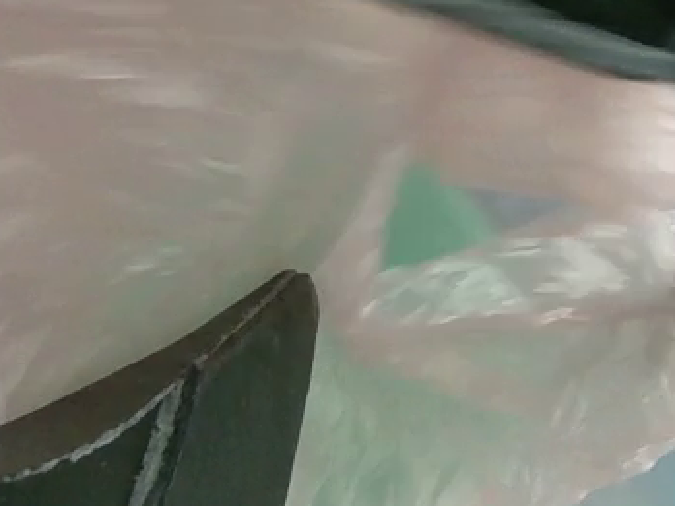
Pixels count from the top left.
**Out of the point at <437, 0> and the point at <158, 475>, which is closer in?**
The point at <437, 0> is the nearer one.

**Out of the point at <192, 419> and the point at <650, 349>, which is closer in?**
The point at <192, 419> is the nearer one.

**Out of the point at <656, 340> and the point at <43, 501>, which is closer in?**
The point at <43, 501> is the nearer one.

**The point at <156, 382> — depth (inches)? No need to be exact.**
Close to 4 in.

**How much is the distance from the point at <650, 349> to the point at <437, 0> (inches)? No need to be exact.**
About 4 in apart.

